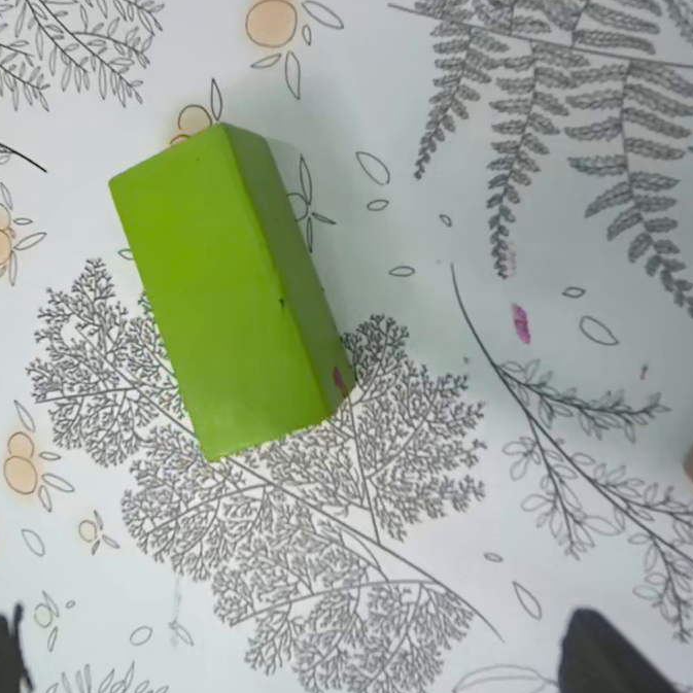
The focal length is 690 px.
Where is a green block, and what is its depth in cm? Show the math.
Pixel: (230, 284)
Edges: (177, 143), (285, 436)
Size in pixels = √((285 - 177)² + (436 - 143)²) = 312 px
Actual size ≈ 6.1 cm
Distance = focal length · actual size / size in pixels = 690 · 6.1 / 312 = 13.5 cm
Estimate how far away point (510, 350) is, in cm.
15.6
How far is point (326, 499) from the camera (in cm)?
17.0
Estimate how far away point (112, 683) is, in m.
0.189
